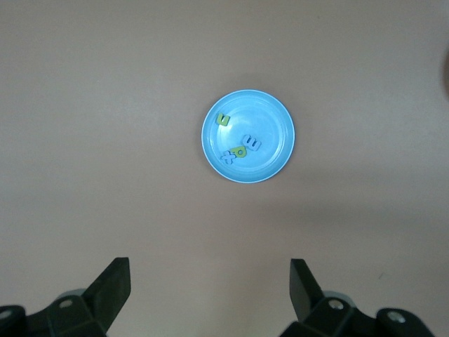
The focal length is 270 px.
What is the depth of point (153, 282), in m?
0.662
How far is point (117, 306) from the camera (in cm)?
13.5
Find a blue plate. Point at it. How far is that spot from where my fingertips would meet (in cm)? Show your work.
Where the fingertips would meet: pixel (209, 274), depth ≈ 16.4 cm
Blue plate: pixel (248, 129), depth ≈ 60.1 cm
Ahead = object depth - fingertip depth = 60.1 - 16.4 = 43.7 cm
Right of the fingertips ≈ 5.9 cm
Down from the fingertips ≈ -15.5 cm
Distance = √(ahead² + right² + down²) = √(43.7² + 5.9² + (-15.5)²) = 46.7 cm
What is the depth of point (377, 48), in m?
0.577
